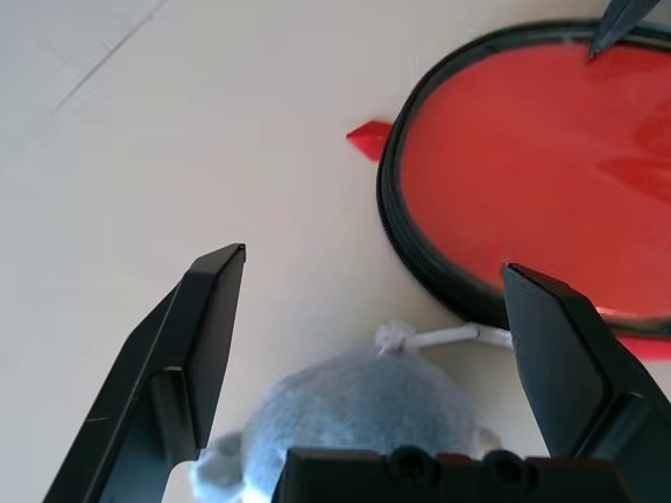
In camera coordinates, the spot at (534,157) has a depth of 0.23 m.
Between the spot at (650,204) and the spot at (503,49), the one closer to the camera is the spot at (650,204).
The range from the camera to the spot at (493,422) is 0.21 m.
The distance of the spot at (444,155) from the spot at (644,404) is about 0.19 m.
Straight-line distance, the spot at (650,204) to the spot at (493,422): 0.13 m.
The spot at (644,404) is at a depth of 0.08 m.
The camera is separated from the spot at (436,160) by 0.24 m.
